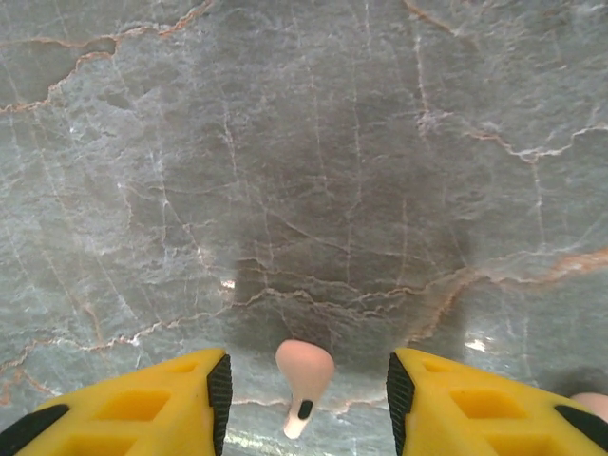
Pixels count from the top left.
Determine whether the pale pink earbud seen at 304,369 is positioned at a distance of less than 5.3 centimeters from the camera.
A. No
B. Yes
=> A
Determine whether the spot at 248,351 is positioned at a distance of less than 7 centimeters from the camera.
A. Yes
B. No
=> B
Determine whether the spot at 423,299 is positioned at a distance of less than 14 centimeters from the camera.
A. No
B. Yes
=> B
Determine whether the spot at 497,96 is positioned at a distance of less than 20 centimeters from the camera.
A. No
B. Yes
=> B
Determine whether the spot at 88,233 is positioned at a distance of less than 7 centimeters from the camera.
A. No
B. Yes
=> A
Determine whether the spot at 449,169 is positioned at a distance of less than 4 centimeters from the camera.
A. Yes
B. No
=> B
